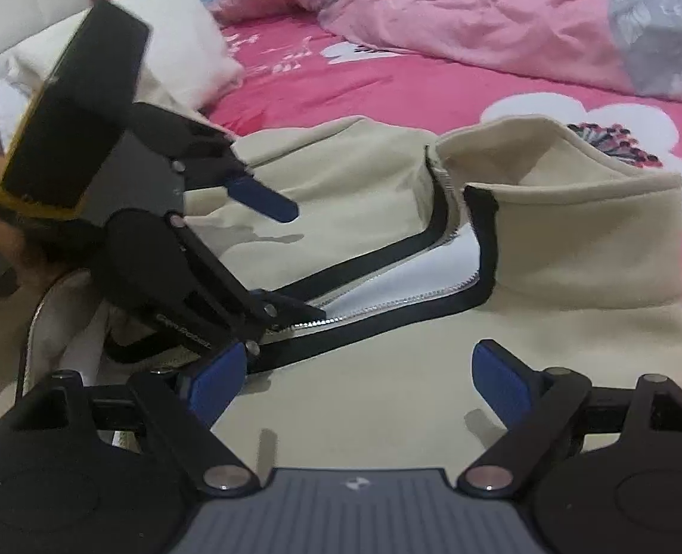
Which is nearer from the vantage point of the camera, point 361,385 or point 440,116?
point 361,385

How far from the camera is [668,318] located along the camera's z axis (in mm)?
158

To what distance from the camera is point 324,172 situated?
35.4 cm

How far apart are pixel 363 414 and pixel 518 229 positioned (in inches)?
4.45

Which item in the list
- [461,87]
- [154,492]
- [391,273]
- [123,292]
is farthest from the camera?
[461,87]

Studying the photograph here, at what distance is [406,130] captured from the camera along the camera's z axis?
36.1cm

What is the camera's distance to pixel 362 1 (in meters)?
0.66

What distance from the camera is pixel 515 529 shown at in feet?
0.15

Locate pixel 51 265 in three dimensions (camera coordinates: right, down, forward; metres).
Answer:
(-0.133, -0.003, 0.174)

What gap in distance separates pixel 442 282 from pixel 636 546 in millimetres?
216

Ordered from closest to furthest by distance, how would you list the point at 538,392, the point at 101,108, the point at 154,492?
the point at 154,492 < the point at 538,392 < the point at 101,108

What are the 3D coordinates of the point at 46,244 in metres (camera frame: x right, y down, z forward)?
(-0.133, -0.012, 0.170)

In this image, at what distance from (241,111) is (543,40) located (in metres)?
0.40

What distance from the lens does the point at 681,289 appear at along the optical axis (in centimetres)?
15.7

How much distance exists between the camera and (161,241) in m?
0.19

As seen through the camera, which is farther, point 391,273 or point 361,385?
point 391,273

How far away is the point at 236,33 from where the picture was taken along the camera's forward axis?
3.197 feet

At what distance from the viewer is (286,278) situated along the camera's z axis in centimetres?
28.6

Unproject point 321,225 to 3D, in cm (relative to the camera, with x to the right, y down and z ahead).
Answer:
(-1.4, -3.7, 32.0)

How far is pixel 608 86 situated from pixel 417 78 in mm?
231

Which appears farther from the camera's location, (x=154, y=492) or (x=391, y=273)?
(x=391, y=273)

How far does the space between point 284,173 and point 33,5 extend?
3.703ft

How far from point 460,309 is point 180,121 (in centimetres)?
19.4
